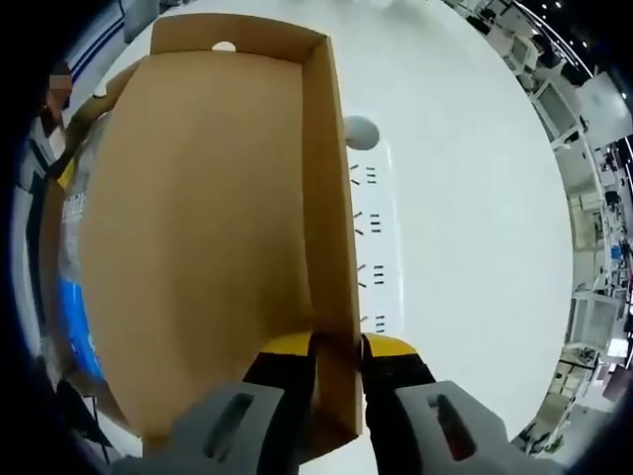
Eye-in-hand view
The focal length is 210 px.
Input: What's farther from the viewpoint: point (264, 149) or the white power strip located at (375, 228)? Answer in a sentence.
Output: From the camera's viewpoint, the farther of point (264, 149) and the white power strip located at (375, 228) is the white power strip located at (375, 228).
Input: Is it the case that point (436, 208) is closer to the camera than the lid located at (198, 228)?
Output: No
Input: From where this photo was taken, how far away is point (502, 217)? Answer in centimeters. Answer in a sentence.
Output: Point (502, 217) lies at roughly 19.8 centimeters from the camera.
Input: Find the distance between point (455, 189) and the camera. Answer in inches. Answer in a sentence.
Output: The camera sees point (455, 189) at a depth of 7.4 inches.
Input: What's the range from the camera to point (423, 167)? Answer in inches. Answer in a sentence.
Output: The depth of point (423, 167) is 7.2 inches.
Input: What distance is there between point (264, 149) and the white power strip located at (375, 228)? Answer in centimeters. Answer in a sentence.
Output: As the crow flies, point (264, 149) to the white power strip located at (375, 228) is 10.5 centimeters.
